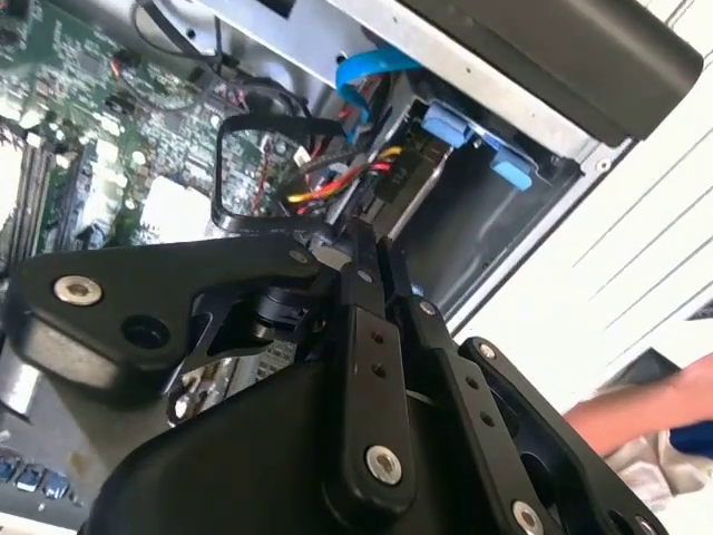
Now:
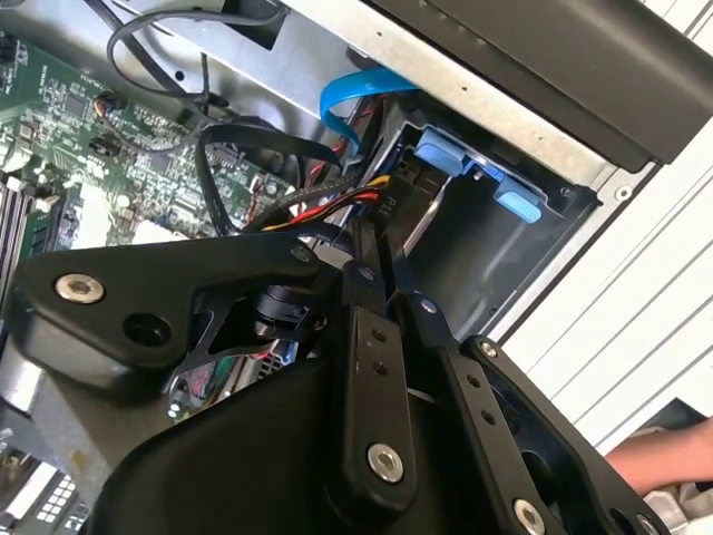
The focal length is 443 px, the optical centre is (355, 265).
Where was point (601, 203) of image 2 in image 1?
[583, 173]
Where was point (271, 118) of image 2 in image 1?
[280, 79]
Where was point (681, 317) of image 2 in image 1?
[660, 274]
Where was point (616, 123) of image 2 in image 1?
[600, 103]
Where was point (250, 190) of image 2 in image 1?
[260, 148]
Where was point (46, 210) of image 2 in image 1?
[66, 166]
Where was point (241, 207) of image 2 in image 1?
[251, 165]
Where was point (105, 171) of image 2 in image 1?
[120, 128]
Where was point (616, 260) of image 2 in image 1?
[603, 220]
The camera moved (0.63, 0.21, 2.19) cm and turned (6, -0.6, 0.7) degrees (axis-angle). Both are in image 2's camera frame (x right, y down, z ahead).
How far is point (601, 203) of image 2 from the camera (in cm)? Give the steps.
In image 1: (583, 173)
Lens distortion: small
With the camera's turn undone = (583, 173) rotated by (-6, 0.6, -0.7) degrees = (584, 217)
Disparity in x = 584 − 601 = -17 px
Pixels from centre = 584 − 355 = 229 px
Depth = (focal length × move right − pixels from centre × move ahead) / disparity = (443 × 0.63 − 229 × 2.19) / (-17) = (279.09 − 501.51) / (-17) = -222.42 / (-17) = 13.1 cm
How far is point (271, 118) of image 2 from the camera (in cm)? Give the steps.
In image 1: (280, 79)
Lens distortion: small
With the camera's turn undone = (280, 79) rotated by (-6, 0.6, -0.7) degrees = (286, 133)
Disparity in x = 286 − 271 = 15 px
Pixels from centre = 286 − 355 = -69 px
Depth = (focal length × move right − pixels from centre × move ahead) / disparity = (443 × 0.63 − (-69) × 2.19) / 15 = (279.09 − (-151.11)) / 15 = 430.2 / 15 = 28.7 cm
